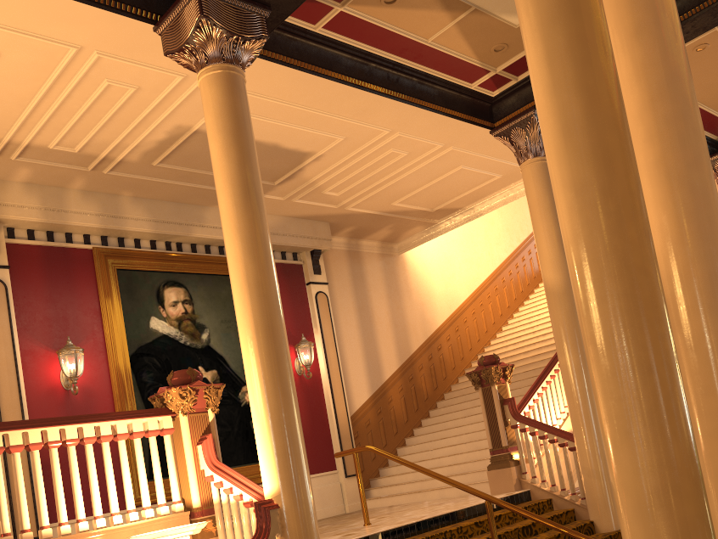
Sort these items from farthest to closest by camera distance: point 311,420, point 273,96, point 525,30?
1. point 311,420
2. point 273,96
3. point 525,30

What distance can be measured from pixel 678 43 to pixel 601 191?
1.27 metres

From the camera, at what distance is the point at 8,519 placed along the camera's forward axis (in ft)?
17.2

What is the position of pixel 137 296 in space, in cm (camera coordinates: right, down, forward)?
(-299, 40, 1043)

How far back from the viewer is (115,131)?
8.75 m

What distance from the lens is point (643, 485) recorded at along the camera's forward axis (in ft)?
8.62

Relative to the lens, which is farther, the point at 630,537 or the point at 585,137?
the point at 585,137

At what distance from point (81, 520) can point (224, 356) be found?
18.0 ft

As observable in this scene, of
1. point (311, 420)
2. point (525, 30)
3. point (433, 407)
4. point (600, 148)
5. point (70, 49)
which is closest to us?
point (600, 148)

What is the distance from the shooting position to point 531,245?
58.3 feet

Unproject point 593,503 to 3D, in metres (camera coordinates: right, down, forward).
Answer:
(2.69, 2.63, 7.89)

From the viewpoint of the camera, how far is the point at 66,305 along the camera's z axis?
9.79 m

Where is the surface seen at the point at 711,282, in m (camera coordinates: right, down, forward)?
(1.65, 0.05, 3.36)

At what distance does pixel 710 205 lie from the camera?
3467 millimetres

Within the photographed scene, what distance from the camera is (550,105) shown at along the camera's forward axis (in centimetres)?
309

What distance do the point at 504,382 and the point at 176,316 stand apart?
4718 millimetres

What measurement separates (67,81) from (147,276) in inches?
137

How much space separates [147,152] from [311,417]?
4698mm

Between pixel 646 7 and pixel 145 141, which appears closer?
pixel 646 7

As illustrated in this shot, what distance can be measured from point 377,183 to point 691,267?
8.15 metres

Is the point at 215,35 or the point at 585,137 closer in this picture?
the point at 585,137

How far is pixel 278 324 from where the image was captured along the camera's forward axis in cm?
561

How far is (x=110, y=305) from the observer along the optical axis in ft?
33.1
